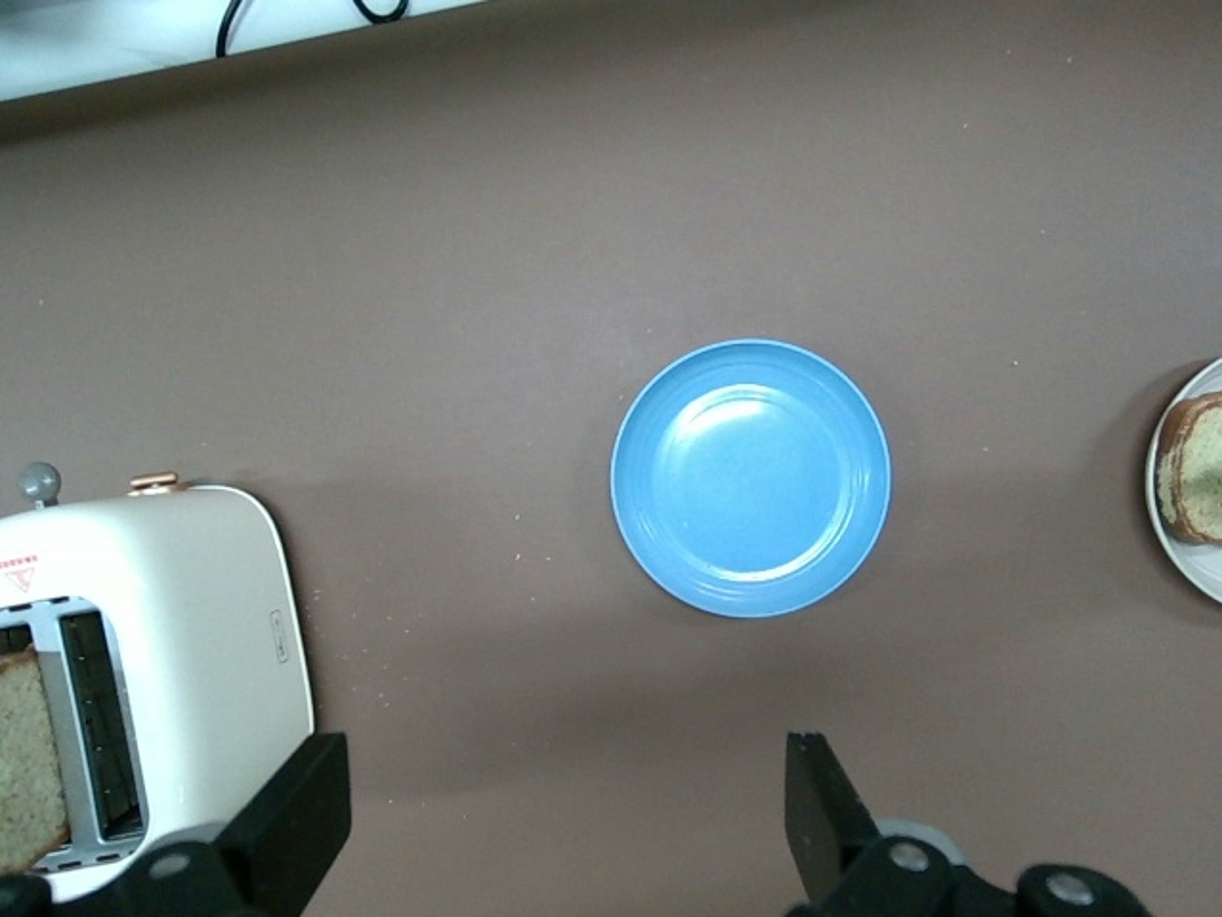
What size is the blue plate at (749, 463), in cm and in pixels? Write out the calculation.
True size ~ 19.8 cm
Edges: (611, 478), (888, 478)
Size in the image = 888 - 611 = 277 px
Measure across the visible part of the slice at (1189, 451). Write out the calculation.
True size ~ 9.8 cm
Edges: (1189, 400), (1189, 541)
Size in the image = 541 - 400 = 141 px
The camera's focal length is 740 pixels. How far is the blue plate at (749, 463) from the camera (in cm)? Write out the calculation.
Depth = focal length * true size / size in the image = 740 * 19.8 / 277 = 52.9 cm
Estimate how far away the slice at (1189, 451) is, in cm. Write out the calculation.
Depth = focal length * true size / size in the image = 740 * 9.8 / 141 = 51.4 cm
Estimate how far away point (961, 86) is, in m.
0.539
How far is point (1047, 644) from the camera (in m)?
0.544
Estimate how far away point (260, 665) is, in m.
0.497
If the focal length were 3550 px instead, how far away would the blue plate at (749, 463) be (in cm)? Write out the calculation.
Depth = focal length * true size / size in the image = 3550 * 19.8 / 277 = 253.8 cm
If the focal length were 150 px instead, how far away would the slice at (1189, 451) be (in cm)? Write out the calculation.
Depth = focal length * true size / size in the image = 150 * 9.8 / 141 = 10.4 cm
